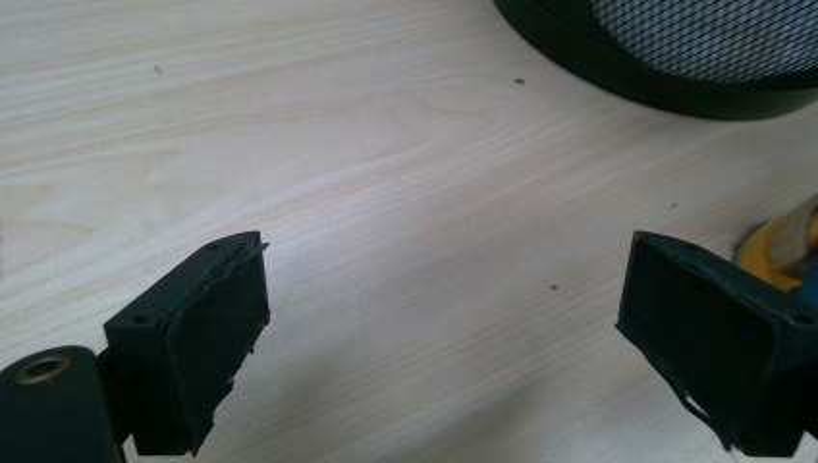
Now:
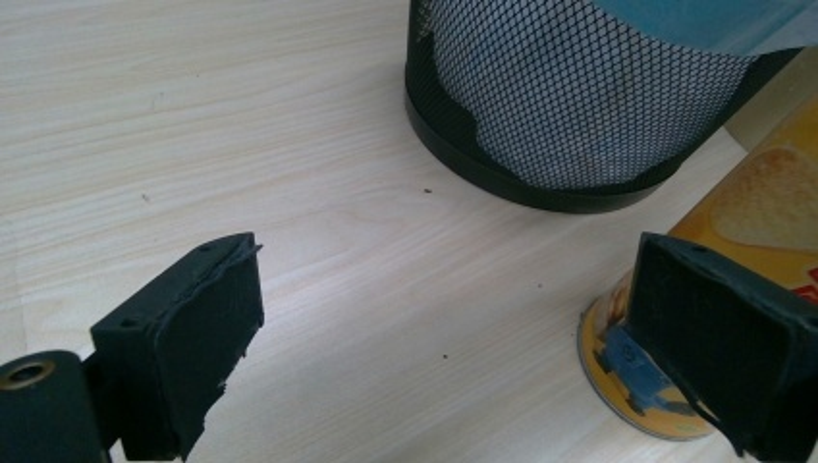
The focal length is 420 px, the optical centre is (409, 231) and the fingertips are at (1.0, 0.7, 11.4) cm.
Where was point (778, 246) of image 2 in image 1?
out of view
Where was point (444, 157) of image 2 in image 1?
[542, 39]
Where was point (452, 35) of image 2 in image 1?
out of view
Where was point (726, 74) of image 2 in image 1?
out of view
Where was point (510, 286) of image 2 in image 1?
[635, 203]
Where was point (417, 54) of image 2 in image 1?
out of view
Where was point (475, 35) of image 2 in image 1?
out of view
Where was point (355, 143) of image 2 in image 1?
[424, 21]
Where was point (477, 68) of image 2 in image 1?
out of view
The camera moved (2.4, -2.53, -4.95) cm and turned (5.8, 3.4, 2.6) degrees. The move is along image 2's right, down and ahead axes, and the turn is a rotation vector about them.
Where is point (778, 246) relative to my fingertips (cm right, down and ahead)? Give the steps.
Match in image 1: out of view, so can't triangulate
Estimated depth ≈ 10.8 cm
Right of the camera = (x - centre x) × depth / focal length = (778 - 409) × 10.8 / 420 = 9.5 cm
Down from the camera = (y - centre y) × depth / focal length = (246 - 231) × 10.8 / 420 = 0.4 cm
Offset = (right, down, depth) - fingertips = (9.5, 0.4, 10.8) - (1.0, 0.7, 11.4) = (8.5, -0.3, -0.6) cm
Between the fingers? no
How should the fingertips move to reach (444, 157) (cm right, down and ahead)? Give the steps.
Match in image 1: (542, 39)
Lens distortion: small
Corrected for the turn = (542, 39) rotated by (-5.8, -3.4, -2.6) degrees = (503, 86)
Parallax in y = 86 - 157 = -71 px
Pixels from centre = 86 - 231 = -145 px
Depth = (focal length × move down - pixels from centre × move ahead) / parallax = (420 × (-2.53) - (-145) × (-4.95)) / (-71) = (-1062.6 - 717.75) / (-71) = -1780.35 / (-71) = 25.1 cm
Right of the camera = (x - centre x) × depth / focal length = (444 - 409) × 25.1 / 420 = 2.1 cm
Down from the camera = (y - centre y) × depth / focal length = (157 - 231) × 25.1 / 420 = -4.4 cm
Offset = (right, down, depth) - fingertips = (2.1, -4.4, 25.1) - (1.0, 0.7, 11.4) = (1.1, -5.1, 13.7) cm
Between the fingers? no
